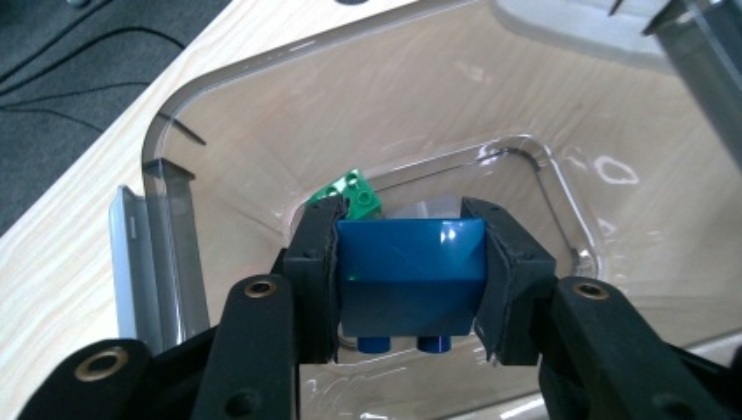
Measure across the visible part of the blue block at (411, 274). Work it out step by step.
Real size ≈ 3.0 cm
Edges: (411, 219), (411, 335)
Size in pixels = 335 − 219 = 116 px
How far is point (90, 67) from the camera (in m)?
1.169
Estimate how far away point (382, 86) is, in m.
0.201
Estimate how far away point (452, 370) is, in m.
0.241
